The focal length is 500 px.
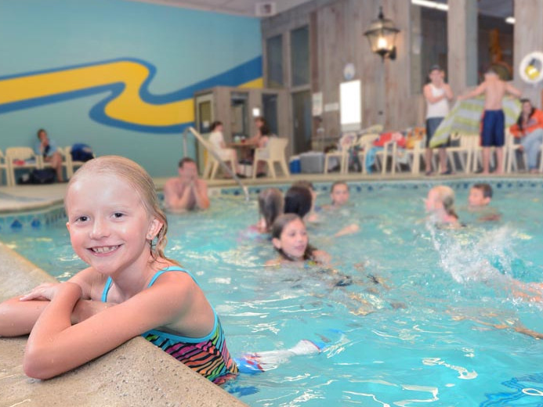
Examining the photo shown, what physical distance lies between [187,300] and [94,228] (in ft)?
0.92

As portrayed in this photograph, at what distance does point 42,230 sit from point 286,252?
125 inches

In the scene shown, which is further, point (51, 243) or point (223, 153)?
point (223, 153)

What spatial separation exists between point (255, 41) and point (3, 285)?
44.7 ft

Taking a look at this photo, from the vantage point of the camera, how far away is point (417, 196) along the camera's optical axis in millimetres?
7346

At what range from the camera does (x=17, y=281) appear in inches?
73.7

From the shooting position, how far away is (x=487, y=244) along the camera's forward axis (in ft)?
12.3

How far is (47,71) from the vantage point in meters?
11.6

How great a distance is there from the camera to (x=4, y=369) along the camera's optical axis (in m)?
1.15

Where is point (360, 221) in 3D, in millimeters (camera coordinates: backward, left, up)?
(-5459, -956, -199)

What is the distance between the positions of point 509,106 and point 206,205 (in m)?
6.16

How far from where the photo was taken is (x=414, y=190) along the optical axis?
8157 mm

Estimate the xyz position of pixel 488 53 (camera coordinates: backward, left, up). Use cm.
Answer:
(-1609, -689, 476)

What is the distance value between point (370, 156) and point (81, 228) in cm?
1017

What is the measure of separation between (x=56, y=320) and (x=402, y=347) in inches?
54.8

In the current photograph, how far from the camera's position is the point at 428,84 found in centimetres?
861

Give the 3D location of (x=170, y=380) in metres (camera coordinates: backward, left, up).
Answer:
(-1.02, 0.20, -0.36)

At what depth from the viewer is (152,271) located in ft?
4.24

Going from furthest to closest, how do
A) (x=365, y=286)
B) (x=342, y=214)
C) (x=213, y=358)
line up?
(x=342, y=214) → (x=365, y=286) → (x=213, y=358)

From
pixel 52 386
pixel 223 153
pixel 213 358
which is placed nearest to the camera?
pixel 52 386

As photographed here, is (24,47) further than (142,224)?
Yes

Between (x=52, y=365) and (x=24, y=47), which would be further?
(x=24, y=47)

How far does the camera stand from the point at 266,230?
4.24 m
